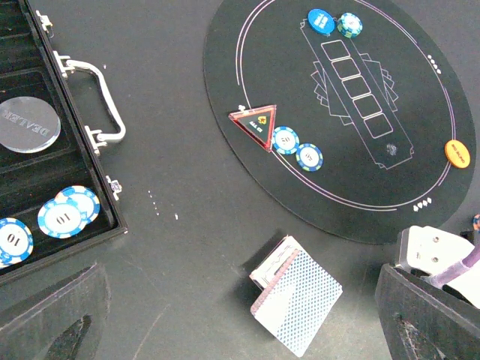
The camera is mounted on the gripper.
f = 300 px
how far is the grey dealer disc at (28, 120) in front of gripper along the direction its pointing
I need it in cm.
22.1 cm
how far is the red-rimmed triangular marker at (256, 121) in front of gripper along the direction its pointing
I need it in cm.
31.2 cm
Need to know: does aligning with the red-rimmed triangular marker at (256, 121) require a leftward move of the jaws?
No
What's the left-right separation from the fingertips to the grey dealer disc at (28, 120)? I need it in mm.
Left by 221 mm
